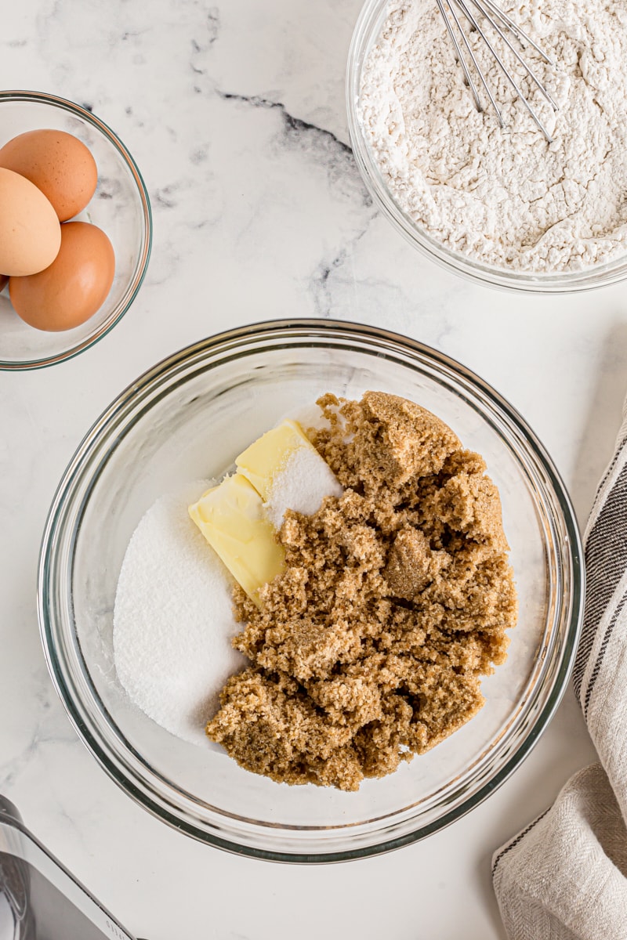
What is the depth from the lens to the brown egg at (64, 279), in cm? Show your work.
Edges: (107, 236), (25, 322)
Physical size across the view ≈ 5.3 cm
Apparent size = √((107 - 25)² + (322 - 236)²) = 119 px
Focal length ≈ 1760 px
Distance from the camera = focal length × physical size / apparent size = 1760 × 5.3 / 119 = 78.4 cm
